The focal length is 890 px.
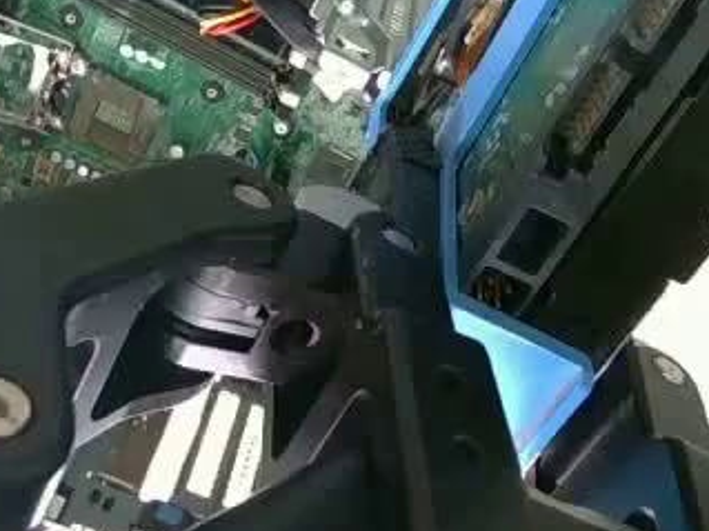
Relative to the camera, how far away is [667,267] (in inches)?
4.64

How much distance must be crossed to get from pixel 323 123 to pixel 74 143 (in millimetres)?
133

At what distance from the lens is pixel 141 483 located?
46.4 cm

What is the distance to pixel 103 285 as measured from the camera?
8.7 cm

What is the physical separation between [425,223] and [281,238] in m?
0.03

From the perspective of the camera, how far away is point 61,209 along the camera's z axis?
9.2cm

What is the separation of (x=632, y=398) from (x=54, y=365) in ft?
0.24

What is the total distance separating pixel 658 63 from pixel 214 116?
37.5 centimetres

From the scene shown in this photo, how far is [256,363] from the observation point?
0.11m

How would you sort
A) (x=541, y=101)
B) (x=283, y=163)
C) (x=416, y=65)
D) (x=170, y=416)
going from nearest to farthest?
(x=541, y=101)
(x=416, y=65)
(x=283, y=163)
(x=170, y=416)

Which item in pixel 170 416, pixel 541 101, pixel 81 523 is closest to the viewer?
pixel 541 101

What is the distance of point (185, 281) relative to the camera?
0.339 feet

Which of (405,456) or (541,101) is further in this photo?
(541,101)

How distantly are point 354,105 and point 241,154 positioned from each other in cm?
6.7

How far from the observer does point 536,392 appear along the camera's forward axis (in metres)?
0.13

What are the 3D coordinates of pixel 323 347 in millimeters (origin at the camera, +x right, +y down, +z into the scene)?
(-4, 10, 110)

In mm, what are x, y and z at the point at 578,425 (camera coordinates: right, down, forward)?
(32, 23, 122)

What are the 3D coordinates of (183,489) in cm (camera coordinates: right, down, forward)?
(-9.0, 11.9, 47.6)

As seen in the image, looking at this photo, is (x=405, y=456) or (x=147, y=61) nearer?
(x=405, y=456)

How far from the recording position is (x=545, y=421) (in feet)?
0.42

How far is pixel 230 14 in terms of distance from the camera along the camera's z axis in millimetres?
367

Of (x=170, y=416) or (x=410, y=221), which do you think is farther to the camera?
(x=170, y=416)

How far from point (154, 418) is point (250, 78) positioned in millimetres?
196
